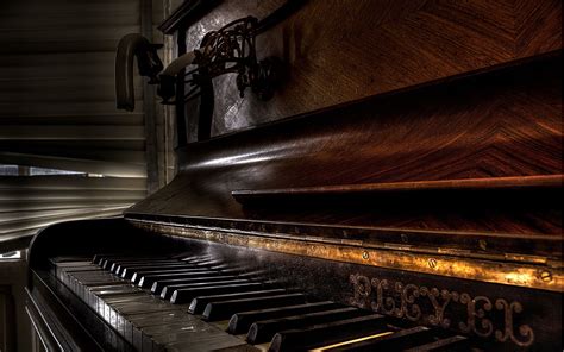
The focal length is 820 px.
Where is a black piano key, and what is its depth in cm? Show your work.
Location: (298, 322)
Endpoints: (246, 334), (365, 312)
Span in pixels = √((365 − 246)² + (334 − 312)²) = 121 px
Physical span ≈ 8.6 cm
Distance from the camera = focal length × physical span ÷ span in pixels = 820 × 8.6 ÷ 121 = 58.3 cm
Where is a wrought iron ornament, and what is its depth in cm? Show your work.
Location: (229, 61)
Endpoints: (160, 80), (277, 58)
Span in pixels = √((277 − 160)² + (80 − 58)²) = 119 px
Physical span ≈ 14.7 cm
Distance from the camera = focal length × physical span ÷ span in pixels = 820 × 14.7 ÷ 119 = 101.3 cm
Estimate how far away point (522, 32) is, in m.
0.615
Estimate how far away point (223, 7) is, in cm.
120.5
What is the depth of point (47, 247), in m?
1.264
